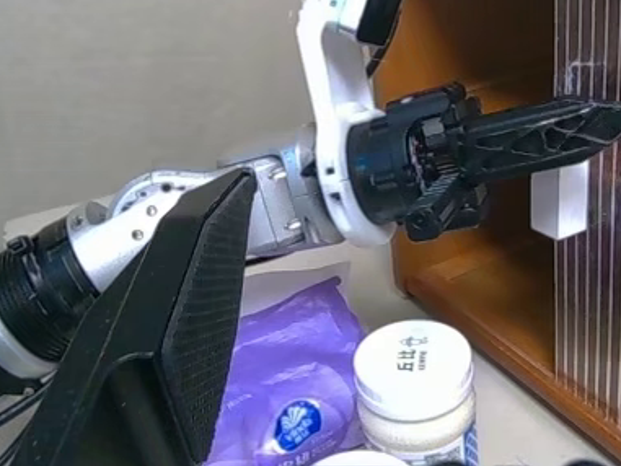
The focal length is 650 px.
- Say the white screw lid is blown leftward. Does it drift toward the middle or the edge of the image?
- the middle
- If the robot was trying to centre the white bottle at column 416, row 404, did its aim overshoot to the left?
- yes
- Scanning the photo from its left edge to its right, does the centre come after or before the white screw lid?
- before
